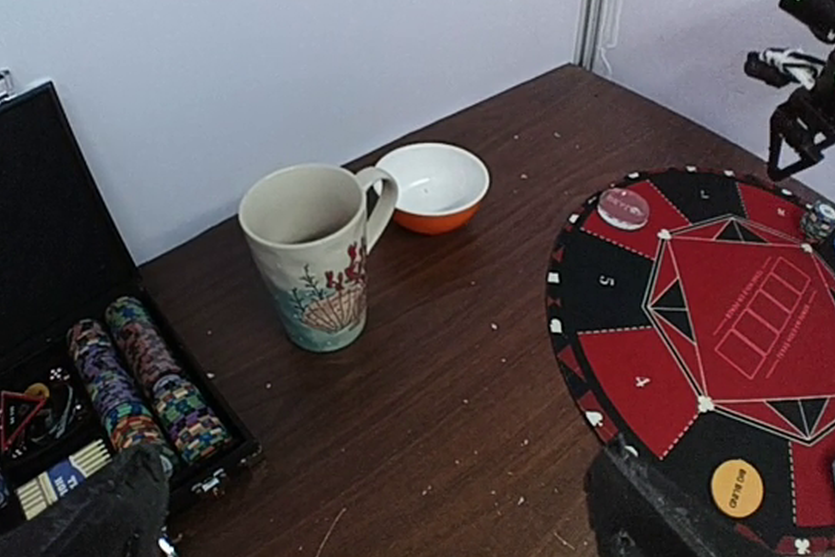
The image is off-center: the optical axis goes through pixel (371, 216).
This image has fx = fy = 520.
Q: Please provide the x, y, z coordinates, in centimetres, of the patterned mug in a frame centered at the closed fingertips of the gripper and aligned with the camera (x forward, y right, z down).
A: 28.1, -3.3, 0.4
